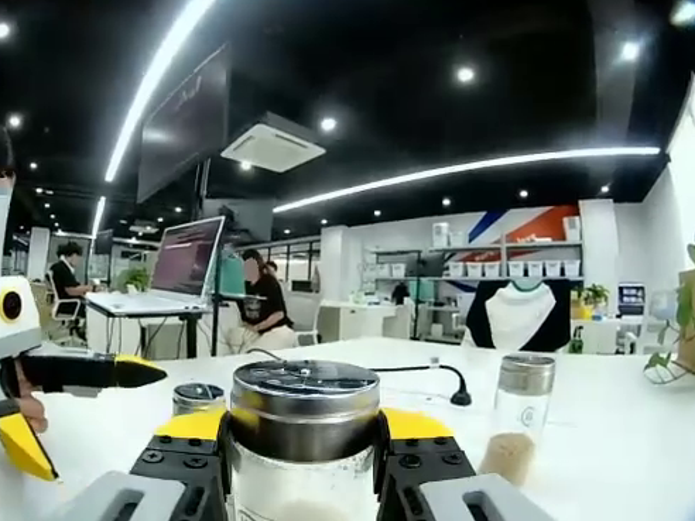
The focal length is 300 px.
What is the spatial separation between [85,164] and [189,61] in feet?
10.209

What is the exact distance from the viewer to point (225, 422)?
0.291ft

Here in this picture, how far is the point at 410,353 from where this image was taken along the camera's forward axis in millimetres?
871

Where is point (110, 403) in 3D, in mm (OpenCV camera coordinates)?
(-316, 194, 276)

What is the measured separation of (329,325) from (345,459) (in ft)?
12.282

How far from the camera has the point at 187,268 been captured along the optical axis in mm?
745

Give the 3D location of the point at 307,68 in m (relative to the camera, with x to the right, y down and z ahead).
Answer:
(-0.310, -1.825, 2.388)

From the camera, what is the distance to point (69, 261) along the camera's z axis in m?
2.376

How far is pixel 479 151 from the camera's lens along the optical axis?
12.322ft

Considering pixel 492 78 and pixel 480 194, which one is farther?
pixel 480 194

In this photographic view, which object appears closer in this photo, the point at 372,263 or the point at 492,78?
the point at 492,78

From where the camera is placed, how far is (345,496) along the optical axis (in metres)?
0.082

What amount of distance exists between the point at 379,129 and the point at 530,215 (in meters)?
3.091

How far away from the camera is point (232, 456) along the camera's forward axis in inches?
3.32

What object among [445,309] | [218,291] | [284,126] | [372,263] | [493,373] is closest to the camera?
[493,373]

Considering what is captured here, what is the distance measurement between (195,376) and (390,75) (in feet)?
9.622

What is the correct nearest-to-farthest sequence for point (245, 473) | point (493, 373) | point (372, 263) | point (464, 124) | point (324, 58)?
point (245, 473) → point (493, 373) → point (324, 58) → point (464, 124) → point (372, 263)

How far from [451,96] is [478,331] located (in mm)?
2642

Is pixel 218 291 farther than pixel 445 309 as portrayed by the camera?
No

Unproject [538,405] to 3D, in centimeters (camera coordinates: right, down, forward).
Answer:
(16.4, 11.4, 18.9)

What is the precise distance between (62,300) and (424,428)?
3781 millimetres

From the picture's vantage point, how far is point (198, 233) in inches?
30.44

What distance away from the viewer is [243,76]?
240.7cm
